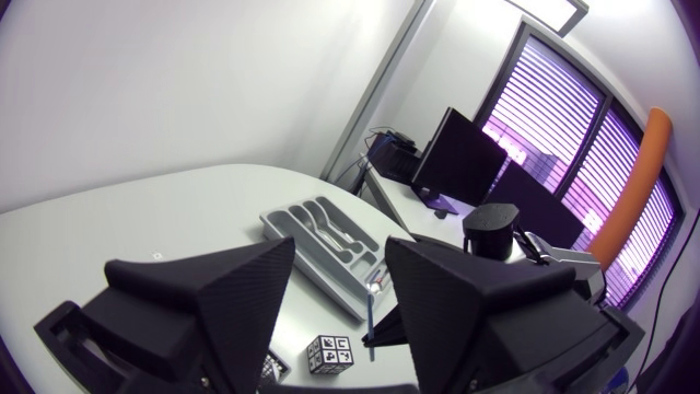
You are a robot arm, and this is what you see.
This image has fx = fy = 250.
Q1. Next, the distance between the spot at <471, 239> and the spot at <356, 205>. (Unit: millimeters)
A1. About 765 mm.

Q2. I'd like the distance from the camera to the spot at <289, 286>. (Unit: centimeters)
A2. About 51.4 cm.

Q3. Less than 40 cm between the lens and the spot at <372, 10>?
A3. No.

